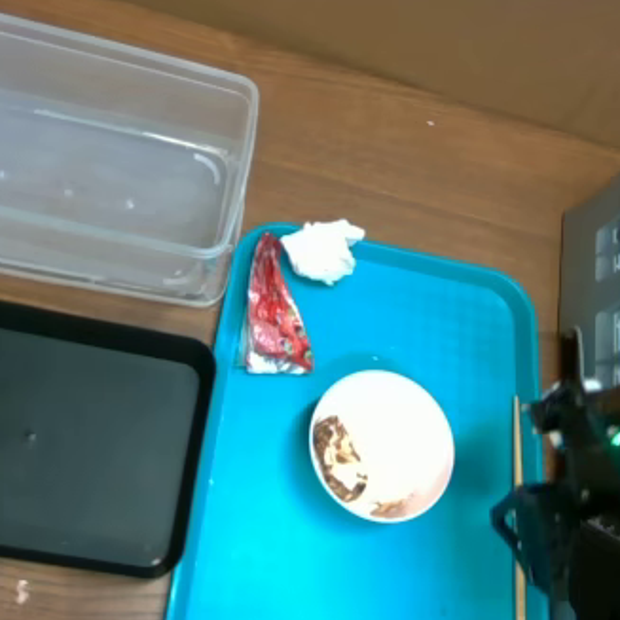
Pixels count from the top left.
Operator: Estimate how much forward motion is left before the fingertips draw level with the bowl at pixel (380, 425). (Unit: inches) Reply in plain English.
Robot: Along where the gripper points, the separation between its tips and the bowl at pixel (380, 425) is 14.2 inches.
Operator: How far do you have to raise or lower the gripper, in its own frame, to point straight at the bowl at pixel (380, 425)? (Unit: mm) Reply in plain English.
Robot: The up/down offset of the bowl at pixel (380, 425) from the tool axis, in the gripper's own frame, is 237 millimetres down.
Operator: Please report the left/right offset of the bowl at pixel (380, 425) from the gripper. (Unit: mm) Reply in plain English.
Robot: Seen from the wrist camera, the bowl at pixel (380, 425) is offset from the fingertips by 86 millimetres right.
